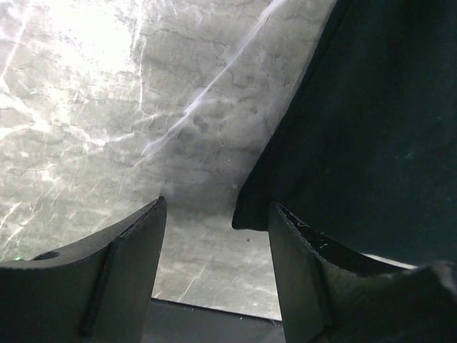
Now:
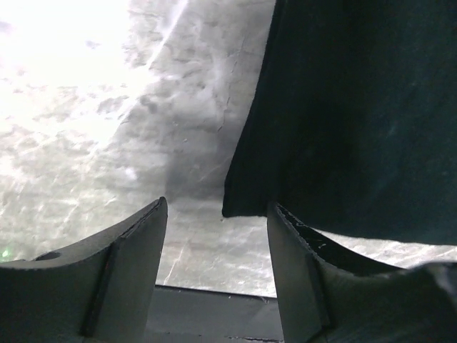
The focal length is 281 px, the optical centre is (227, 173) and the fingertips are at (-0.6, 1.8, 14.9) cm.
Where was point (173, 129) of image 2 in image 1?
[219, 149]
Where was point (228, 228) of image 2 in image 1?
[253, 248]
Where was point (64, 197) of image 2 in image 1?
[98, 207]
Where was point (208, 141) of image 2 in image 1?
[250, 162]
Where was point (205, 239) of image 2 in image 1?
[228, 257]
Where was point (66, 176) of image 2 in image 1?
[104, 186]
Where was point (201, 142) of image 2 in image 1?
[243, 163]
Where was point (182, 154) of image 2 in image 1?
[223, 174]
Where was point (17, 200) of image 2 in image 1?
[50, 206]
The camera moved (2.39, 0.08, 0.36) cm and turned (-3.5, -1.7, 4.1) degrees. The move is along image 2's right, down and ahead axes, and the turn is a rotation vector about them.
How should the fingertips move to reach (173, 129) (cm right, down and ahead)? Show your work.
In image 1: (219, 149)
Lens distortion: small
With the camera's turn undone = (219, 149) rotated by (3.5, 1.7, -4.1) degrees = (225, 132)
Disparity in x = 225 − 173 = 52 px
Pixels from centre = 225 − 227 = -2 px
Depth = (focal length × move right − pixels from centre × move ahead) / disparity = (281 × 2.39 − (-2) × 0.36) / 52 = (671.59 − (-0.72)) / 52 = 672.31 / 52 = 12.9 cm
Right of the camera = (x − centre x) × depth / focal length = (173 − 227) × 12.9 / 281 = -2.5 cm
Down from the camera = (y − centre y) × depth / focal length = (129 − 173) × 12.9 / 281 = -2.0 cm
From the fingertips = (right, down, depth) − fingertips = (-2.5, -2.0, 12.9) − (-0.6, 1.8, 14.9) = (-1.9, -3.8, -2.0) cm
Is that point where the fingertips would close? no
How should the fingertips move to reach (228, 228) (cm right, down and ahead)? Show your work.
In image 1: (253, 248)
Lens distortion: small
With the camera's turn undone = (253, 248) rotated by (3.5, 1.7, -4.1) degrees = (266, 228)
Disparity in x = 266 − 228 = 38 px
Pixels from centre = 266 − 227 = 39 px
Depth = (focal length × move right − pixels from centre × move ahead) / disparity = (281 × 2.39 − 39 × 0.36) / 38 = (671.59 − 14.04) / 38 = 657.55 / 38 = 17.3 cm
Right of the camera = (x − centre x) × depth / focal length = (228 − 227) × 17.3 / 281 = 0.1 cm
Down from the camera = (y − centre y) × depth / focal length = (228 − 173) × 17.3 / 281 = 3.4 cm
From the fingertips = (right, down, depth) − fingertips = (0.1, 3.4, 17.3) − (-0.6, 1.8, 14.9) = (0.7, 1.6, 2.4) cm
Is that point where the fingertips would close? no
